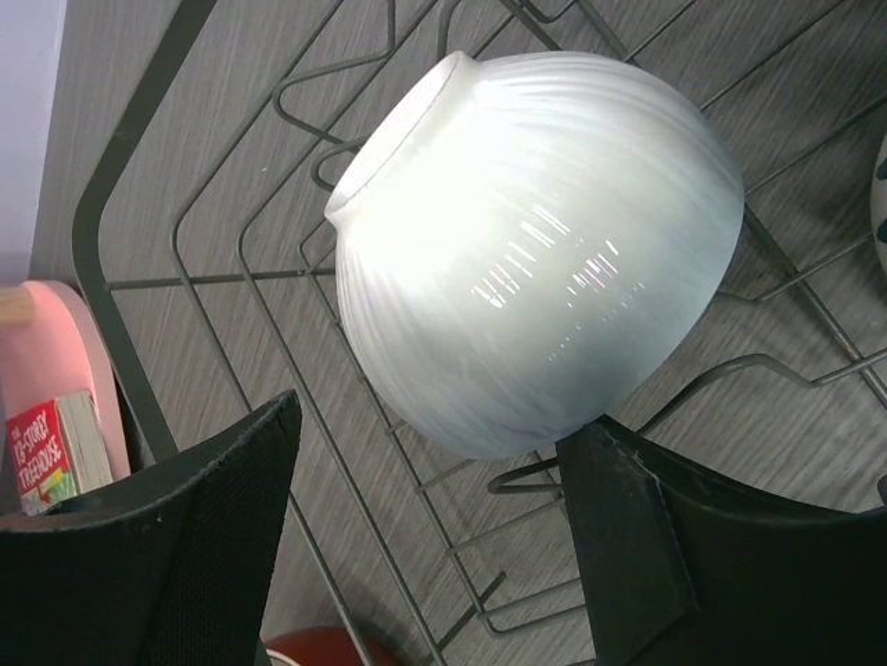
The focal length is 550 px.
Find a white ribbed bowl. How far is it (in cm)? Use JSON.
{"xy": [534, 250], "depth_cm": 10.7}
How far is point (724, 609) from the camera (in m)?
0.07
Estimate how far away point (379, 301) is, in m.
0.12
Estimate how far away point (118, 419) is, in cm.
40.6
